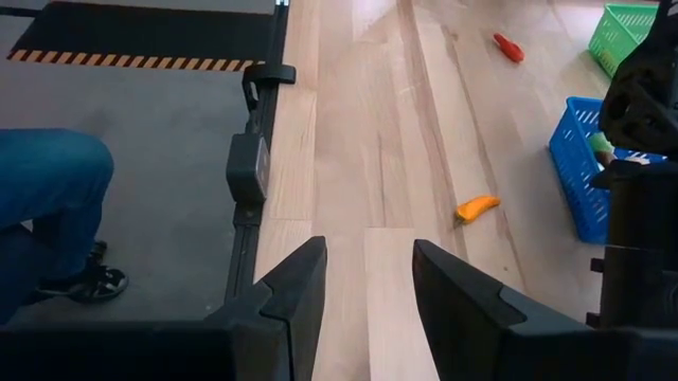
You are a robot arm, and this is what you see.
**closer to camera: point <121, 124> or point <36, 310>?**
Point <36, 310>

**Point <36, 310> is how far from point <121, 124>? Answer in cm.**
Approx. 73.4 centimetres

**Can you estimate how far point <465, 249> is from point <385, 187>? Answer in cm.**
Approx. 9.3 centimetres

